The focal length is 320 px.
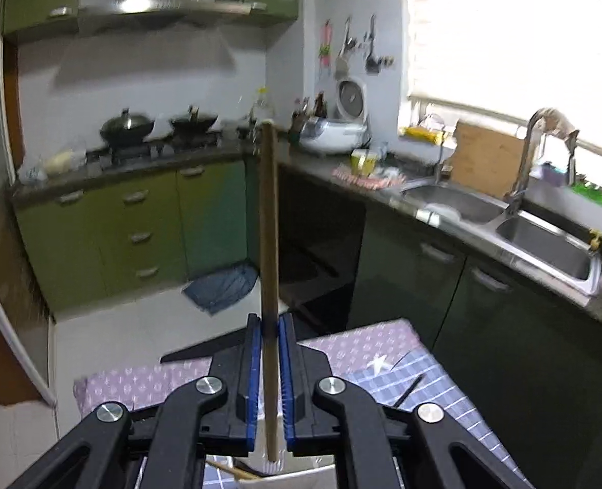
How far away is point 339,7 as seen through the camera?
148.8cm

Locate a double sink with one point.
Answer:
(543,239)

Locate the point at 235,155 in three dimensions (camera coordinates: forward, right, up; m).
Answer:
(1.651, -0.351, 0.489)

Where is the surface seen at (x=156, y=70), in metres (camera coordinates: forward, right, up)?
(1.641, -0.887, 1.117)

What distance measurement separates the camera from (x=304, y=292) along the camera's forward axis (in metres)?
1.570

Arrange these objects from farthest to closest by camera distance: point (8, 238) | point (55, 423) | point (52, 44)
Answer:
1. point (52, 44)
2. point (8, 238)
3. point (55, 423)

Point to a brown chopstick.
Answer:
[269,239]

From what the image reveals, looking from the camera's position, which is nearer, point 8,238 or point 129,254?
point 8,238

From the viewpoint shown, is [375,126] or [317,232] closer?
[317,232]

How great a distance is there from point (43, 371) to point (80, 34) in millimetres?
1826

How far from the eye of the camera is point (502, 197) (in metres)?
1.080

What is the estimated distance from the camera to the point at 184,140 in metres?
1.677

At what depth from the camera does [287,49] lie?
1842mm

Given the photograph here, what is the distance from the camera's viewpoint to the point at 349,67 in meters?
1.601

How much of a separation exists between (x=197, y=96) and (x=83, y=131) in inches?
31.41

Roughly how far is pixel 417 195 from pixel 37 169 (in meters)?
1.807

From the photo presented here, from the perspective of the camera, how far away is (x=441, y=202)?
3.395 feet

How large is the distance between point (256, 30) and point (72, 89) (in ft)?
4.398

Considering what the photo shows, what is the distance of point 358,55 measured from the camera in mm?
1525
